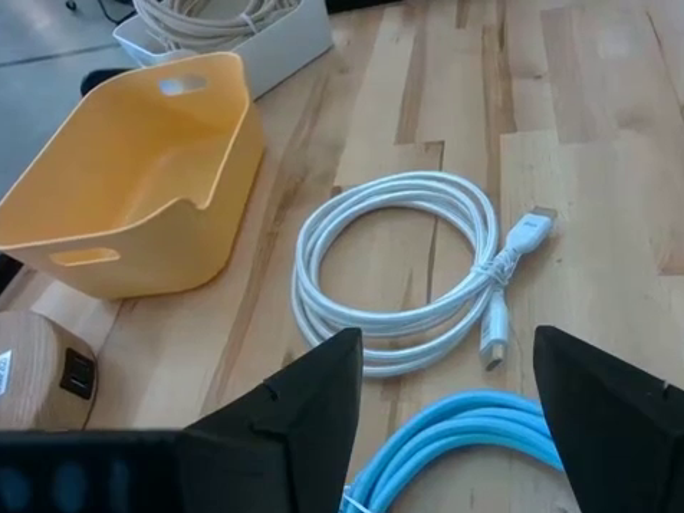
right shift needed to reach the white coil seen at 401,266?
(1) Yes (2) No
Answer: (2) No
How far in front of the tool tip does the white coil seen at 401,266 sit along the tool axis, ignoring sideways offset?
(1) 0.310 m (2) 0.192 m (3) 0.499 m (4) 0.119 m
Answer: (2) 0.192 m
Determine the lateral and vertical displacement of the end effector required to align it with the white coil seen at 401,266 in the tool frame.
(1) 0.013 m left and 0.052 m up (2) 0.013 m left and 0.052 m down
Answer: (2) 0.013 m left and 0.052 m down
